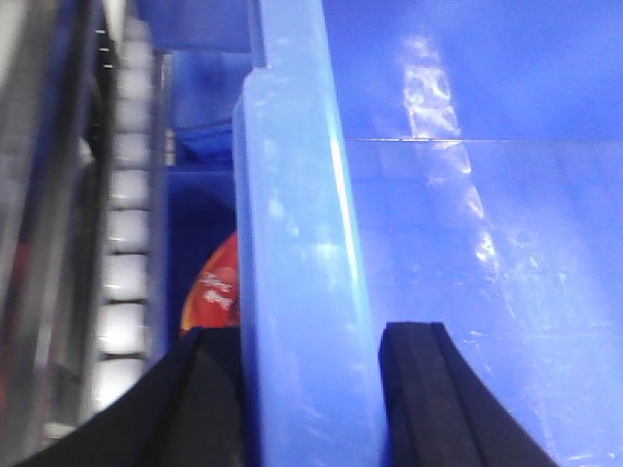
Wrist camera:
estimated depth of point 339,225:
102 millimetres
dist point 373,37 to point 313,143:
173 millimetres
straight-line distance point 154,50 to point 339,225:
439 millimetres
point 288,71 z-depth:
111 millimetres
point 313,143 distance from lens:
110 millimetres
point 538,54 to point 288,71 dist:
221 millimetres
